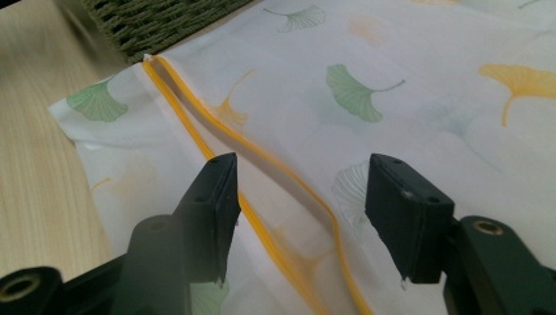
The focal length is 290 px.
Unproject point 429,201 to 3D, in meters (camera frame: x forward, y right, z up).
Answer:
(0.070, 0.037, -0.011)

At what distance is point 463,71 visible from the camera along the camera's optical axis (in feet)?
0.68

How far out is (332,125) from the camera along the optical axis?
193mm

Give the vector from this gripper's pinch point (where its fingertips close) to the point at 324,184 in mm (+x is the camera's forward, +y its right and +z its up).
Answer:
(57, 19, -10)

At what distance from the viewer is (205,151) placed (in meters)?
0.20

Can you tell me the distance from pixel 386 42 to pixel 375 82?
48 millimetres

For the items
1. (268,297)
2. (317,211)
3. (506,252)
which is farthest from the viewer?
(317,211)

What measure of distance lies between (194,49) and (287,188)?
165mm

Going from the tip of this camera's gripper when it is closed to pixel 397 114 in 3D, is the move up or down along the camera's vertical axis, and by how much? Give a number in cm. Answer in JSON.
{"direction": "up", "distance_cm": 3.5}

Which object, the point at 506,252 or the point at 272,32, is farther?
the point at 272,32

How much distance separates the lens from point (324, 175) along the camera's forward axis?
17.3 centimetres

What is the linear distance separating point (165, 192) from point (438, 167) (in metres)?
0.17

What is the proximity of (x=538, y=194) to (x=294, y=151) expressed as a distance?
0.441 feet

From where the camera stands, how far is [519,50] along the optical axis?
20.9 centimetres

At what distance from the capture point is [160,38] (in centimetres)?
26.8

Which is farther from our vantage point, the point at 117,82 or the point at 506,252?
the point at 117,82

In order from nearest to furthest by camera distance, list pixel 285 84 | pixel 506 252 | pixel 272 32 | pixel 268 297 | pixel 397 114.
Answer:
pixel 506 252, pixel 268 297, pixel 397 114, pixel 285 84, pixel 272 32

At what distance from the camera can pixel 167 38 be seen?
272 mm

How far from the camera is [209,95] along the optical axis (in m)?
0.22

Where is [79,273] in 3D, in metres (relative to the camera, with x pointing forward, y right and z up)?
(0.167, -0.117, -0.069)

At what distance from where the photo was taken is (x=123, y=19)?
241 millimetres

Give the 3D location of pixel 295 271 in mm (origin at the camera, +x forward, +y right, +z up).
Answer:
(147, 9, -59)

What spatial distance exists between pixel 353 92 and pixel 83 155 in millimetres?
206

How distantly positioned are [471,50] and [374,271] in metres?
0.19

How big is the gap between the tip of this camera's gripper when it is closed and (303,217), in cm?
5.6

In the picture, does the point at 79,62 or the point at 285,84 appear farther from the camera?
the point at 79,62

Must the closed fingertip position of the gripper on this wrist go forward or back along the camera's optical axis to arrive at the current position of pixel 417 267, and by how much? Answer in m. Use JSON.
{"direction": "back", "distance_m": 0.040}
